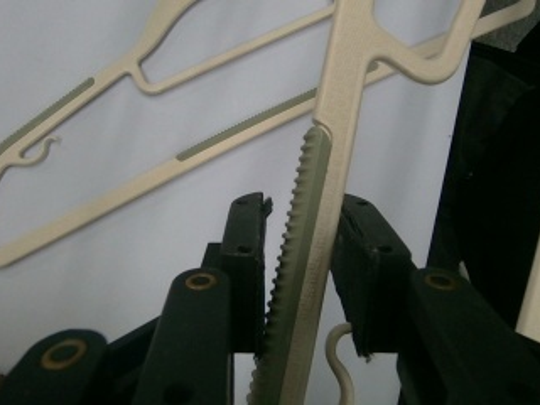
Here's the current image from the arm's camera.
Query: Work out how far the surface at (390, 174) is from the camera's viewpoint. Answer in centimeters. Leave out the unit.
Result: 24.3
Query: Looking at this photo, is the surface at (314, 189) or the surface at (145, 32) farther from where the picture was taken?
Result: surface at (145, 32)
Query: Give me the depth of the surface at (390, 319). Answer in centimeters. Leave out the unit.
Result: 7.7
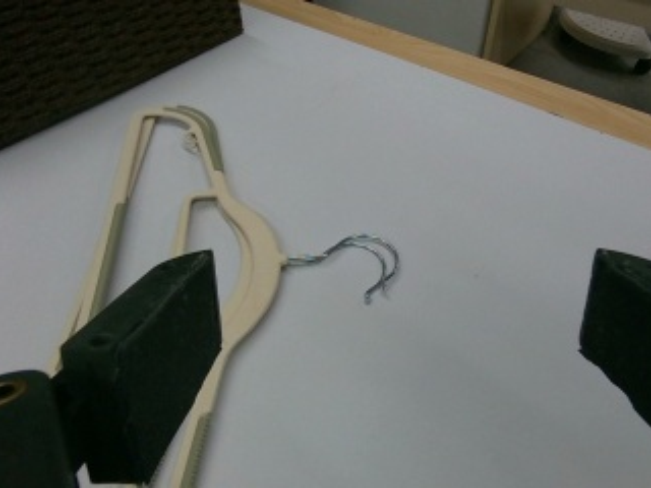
Query: Work out how far the surface at (263, 143) is from the camera's viewpoint. Answer in centimeters. Leave out the unit.
Result: 40.7
Query: Looking at this photo, is the surface at (153, 354) or the surface at (452, 385) farther from where the picture was taken?
Result: surface at (452, 385)
Query: Give me the depth of the surface at (228, 25). Answer in centimeters. Leave out the unit.
Result: 53.5
